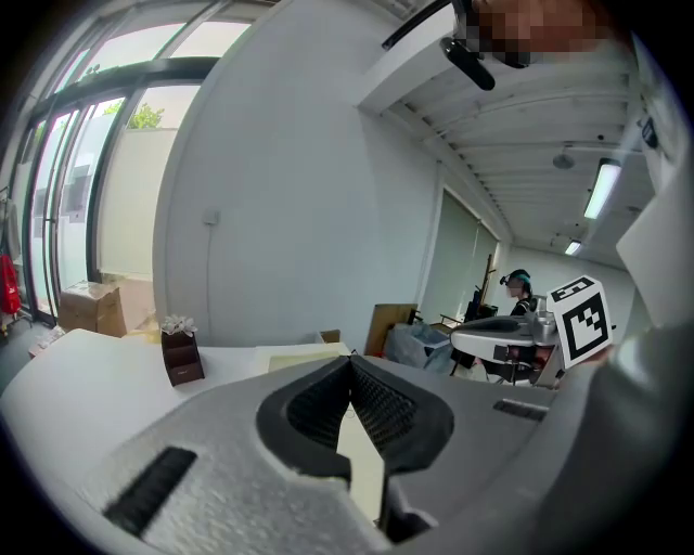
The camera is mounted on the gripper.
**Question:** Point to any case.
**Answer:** (310,356)

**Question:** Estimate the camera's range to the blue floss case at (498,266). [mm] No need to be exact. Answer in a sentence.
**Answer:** I'd need a view that shows the blue floss case, and this one doesn't.

